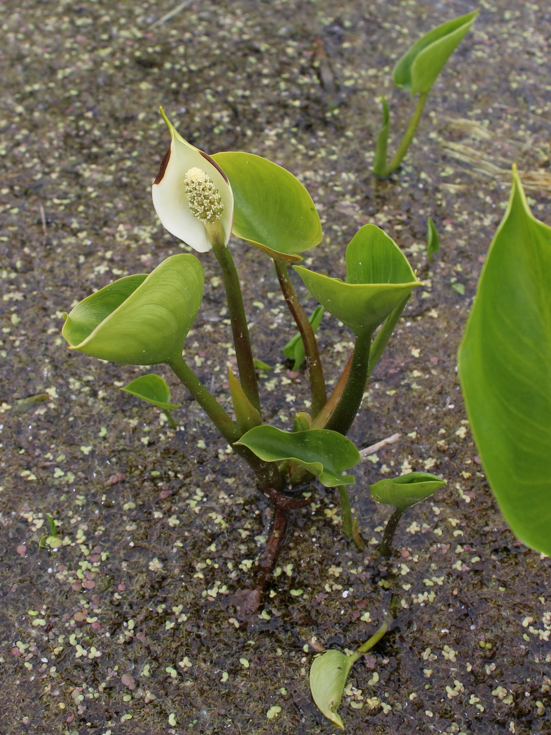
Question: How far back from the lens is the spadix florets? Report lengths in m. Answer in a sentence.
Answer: The camera is separated from the spadix florets by 0.275 metres.

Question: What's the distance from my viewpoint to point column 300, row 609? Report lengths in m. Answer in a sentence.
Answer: The estimated depth of point column 300, row 609 from the camera is 0.339 metres.

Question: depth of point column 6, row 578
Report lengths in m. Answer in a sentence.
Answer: Along the camera's viewing axis, point column 6, row 578 is 0.348 metres out.

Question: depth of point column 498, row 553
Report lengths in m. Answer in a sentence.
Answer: Point column 498, row 553 appears at a camera distance of 0.353 metres.

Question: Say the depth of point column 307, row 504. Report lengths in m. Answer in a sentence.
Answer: The image puts point column 307, row 504 at a depth of 0.364 metres.

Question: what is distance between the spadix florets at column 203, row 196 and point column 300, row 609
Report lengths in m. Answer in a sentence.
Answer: Measured point to point, the spadix florets at column 203, row 196 and point column 300, row 609 are 0.174 metres apart.

